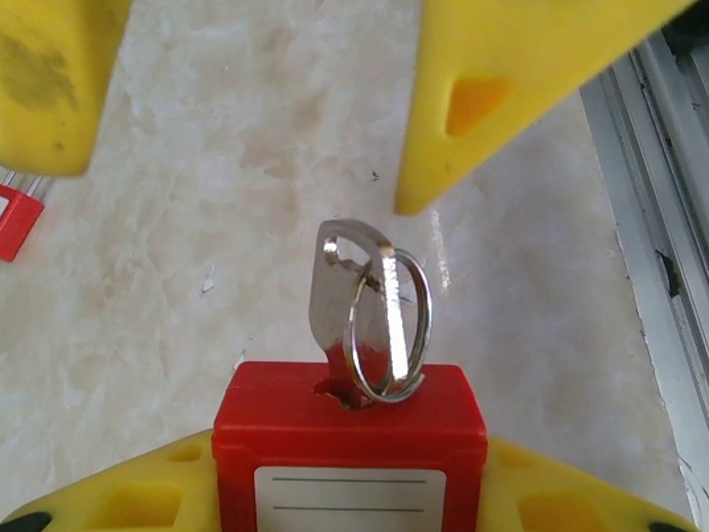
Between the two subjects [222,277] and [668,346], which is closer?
[668,346]

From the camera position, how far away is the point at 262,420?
72 millimetres

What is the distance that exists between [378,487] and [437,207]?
21.6cm

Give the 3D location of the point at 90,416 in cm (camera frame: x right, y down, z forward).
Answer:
(-14.8, 8.4, 28.5)

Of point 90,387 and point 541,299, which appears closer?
point 541,299

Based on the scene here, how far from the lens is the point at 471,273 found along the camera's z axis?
25.8 cm

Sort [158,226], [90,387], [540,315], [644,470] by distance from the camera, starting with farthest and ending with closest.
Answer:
[158,226], [90,387], [540,315], [644,470]

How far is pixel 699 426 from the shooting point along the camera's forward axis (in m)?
0.21

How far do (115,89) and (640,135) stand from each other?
340mm

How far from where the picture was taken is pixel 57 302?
31.9 centimetres

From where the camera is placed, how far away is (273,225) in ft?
0.98

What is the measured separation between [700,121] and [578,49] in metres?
0.26

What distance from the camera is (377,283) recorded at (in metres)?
0.07

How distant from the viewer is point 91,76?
69 millimetres

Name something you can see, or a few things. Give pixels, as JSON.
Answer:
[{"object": "key ring", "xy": [405, 330]}]

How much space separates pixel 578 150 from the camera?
10.47 inches

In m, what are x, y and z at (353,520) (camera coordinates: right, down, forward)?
(0.000, 0.036, 0.074)

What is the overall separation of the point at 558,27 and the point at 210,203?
0.946ft
